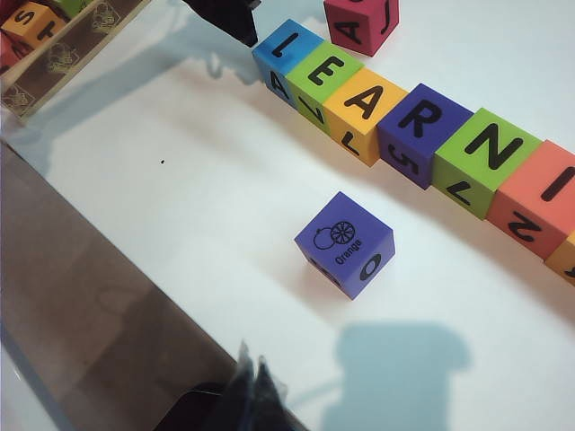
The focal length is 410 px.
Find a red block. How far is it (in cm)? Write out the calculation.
Location: (360, 24)
Edges: (329, 28), (393, 28)
Size in the image = 393 - 329 = 64 px
Physical size ≈ 6.6 cm
Distance from the camera = focal length * physical size / size in the image = 410 * 6.6 / 64 = 42.3 cm
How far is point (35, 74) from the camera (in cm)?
49.1
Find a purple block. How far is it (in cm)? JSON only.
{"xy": [346, 242], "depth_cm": 29.3}
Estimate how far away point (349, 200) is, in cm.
30.5
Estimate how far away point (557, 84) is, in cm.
35.5
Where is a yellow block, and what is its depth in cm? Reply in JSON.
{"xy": [561, 259], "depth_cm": 27.8}
